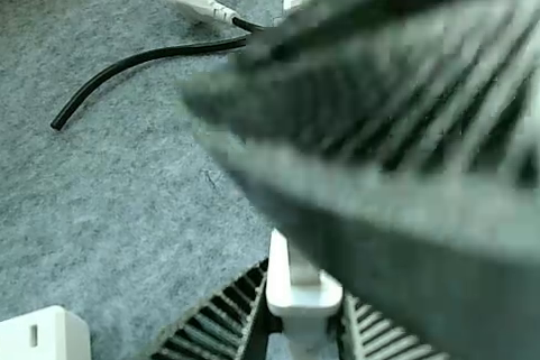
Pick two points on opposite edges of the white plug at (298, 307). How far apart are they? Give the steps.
Actual span: about 1.4 cm
Opposite edges: (268, 305), (336, 311)
Span in pixels = sqrt((336 - 268)^2 + (311 - 305)^2) = 68 px
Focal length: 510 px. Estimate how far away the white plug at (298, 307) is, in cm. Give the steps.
Depth = focal length * actual span / span in pixels = 510 * 1.4 / 68 = 10.5 cm
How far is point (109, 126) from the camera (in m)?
0.242
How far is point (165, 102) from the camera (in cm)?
24.8
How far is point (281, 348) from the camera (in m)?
0.166
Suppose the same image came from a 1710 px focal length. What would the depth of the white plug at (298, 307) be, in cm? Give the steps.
Depth = focal length * actual span / span in pixels = 1710 * 1.4 / 68 = 35.2 cm
